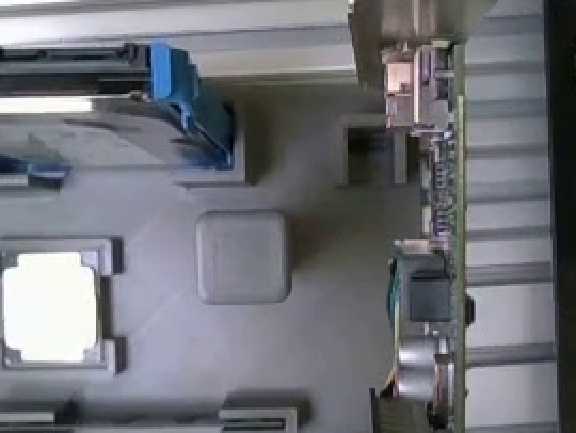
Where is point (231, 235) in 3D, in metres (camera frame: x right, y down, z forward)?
(-0.026, 0.009, 0.394)

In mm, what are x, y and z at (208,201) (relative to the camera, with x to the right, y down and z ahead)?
(-37, -6, 400)

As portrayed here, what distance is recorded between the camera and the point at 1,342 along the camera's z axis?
39.6 centimetres

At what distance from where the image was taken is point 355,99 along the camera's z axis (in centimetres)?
39.9

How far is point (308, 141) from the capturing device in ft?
1.31

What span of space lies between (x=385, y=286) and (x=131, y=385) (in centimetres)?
12.9

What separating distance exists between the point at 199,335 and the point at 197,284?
0.02 meters

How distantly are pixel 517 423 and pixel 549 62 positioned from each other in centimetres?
17.1

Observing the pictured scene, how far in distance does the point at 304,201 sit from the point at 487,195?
0.287 feet

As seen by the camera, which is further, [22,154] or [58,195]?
[58,195]

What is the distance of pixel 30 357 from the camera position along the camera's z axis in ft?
1.28

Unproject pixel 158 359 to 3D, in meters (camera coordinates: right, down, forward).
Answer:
(-0.061, 0.068, 0.402)

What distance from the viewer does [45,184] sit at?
39.6cm

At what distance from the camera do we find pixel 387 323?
1.301ft

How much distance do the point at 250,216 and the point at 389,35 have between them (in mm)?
228

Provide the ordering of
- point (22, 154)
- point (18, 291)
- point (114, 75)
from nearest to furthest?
point (114, 75) < point (22, 154) < point (18, 291)

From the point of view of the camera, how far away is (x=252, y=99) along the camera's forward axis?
401mm

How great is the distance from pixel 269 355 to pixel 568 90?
0.602 ft

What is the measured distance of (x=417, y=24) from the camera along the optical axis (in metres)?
0.16

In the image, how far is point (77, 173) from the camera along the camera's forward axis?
0.40 meters

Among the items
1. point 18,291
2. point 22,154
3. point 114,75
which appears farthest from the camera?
point 18,291
